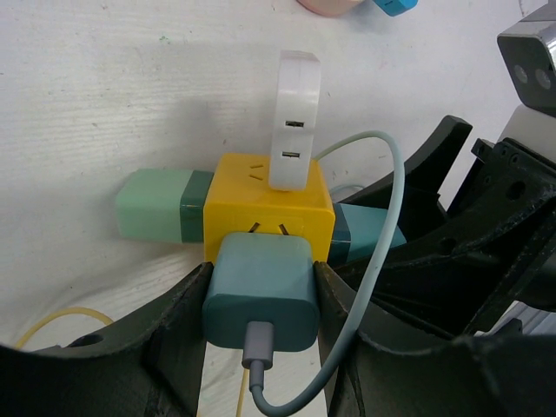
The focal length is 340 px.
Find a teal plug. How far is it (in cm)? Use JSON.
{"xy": [263, 281], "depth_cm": 12.2}
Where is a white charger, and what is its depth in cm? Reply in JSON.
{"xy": [300, 67], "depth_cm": 13.0}
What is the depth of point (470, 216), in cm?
13.8
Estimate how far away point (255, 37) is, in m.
0.232
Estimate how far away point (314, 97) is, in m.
0.127
